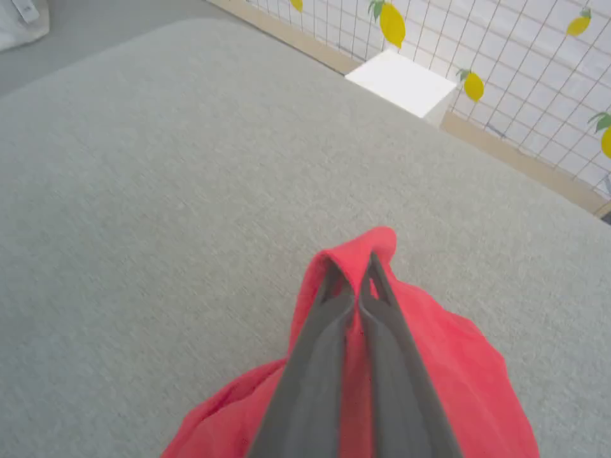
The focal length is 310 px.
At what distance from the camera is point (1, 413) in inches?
8.04

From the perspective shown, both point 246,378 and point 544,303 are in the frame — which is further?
point 544,303

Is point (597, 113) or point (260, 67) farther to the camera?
point (597, 113)

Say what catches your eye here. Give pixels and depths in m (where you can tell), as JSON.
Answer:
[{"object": "white box", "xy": [401, 83], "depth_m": 0.758}, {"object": "garment", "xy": [466, 369]}]

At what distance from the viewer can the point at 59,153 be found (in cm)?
31.1

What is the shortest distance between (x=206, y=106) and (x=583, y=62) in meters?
0.695

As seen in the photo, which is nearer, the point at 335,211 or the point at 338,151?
the point at 335,211

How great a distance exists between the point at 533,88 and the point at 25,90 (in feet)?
2.833

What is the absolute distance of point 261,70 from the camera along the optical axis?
1.269ft

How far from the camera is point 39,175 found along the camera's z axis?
0.297m

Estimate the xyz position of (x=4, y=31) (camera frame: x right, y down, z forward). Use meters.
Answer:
(-0.978, -0.643, 1.070)

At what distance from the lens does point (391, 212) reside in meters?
0.266

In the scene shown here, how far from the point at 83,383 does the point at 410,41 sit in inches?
35.34

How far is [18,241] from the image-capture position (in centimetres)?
26.3

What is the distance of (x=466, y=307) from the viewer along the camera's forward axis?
218 mm

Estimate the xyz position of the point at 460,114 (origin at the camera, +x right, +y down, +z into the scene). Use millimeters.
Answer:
(411, -306, 792)

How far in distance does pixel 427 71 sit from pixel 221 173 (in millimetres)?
724

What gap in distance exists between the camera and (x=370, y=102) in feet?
1.187
